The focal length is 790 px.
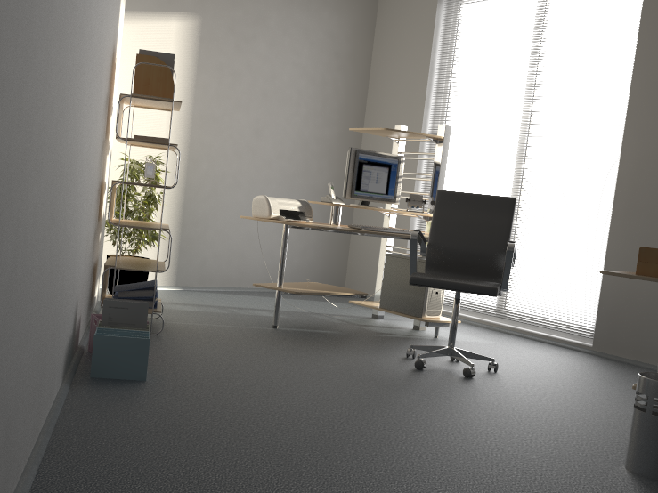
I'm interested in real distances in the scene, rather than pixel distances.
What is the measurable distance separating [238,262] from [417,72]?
2.42m

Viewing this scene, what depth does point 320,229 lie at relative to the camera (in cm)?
539

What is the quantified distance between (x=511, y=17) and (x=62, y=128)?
529 centimetres

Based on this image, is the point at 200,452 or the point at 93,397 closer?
the point at 200,452

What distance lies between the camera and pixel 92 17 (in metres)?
3.05

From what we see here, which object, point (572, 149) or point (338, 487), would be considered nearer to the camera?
point (338, 487)

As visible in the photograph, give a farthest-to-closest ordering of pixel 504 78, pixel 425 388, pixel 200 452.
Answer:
pixel 504 78 > pixel 425 388 > pixel 200 452

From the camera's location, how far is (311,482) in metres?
2.48

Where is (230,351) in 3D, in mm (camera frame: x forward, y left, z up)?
(4406, 556, -589)

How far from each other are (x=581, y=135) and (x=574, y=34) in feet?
2.69

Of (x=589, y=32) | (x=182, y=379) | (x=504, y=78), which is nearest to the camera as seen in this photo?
(x=182, y=379)

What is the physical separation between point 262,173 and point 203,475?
5.01 m

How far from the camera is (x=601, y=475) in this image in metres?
2.94

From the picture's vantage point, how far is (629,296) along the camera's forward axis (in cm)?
570

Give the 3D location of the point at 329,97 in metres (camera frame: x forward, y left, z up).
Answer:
(7.63, 0.00, 1.43)

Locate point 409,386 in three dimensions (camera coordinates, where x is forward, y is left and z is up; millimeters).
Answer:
(4049, -410, -719)

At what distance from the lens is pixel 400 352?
4.99 meters

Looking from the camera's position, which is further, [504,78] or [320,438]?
[504,78]

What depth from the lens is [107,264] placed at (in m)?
4.59

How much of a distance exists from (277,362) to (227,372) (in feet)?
1.44

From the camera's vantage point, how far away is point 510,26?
675 centimetres

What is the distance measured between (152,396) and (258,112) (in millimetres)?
4284

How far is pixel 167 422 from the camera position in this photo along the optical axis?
2.93 meters
